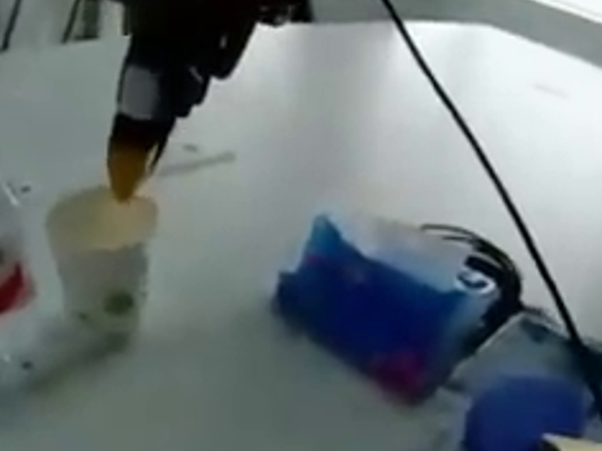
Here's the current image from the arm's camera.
required jaw opening for the paper cup at pixel (103, 233) ... 5.7 centimeters
range to the paper cup at pixel (103, 233) ... 32.0 centimeters
the paper cup at pixel (103, 233) actual length ... 8.9 centimeters
spatial distance the paper cup at pixel (103, 233) to the blue tissue pack at pixel (381, 291) ... 18.3 centimeters
measured depth of the blue tissue pack at pixel (381, 291) ... 34.8 centimeters
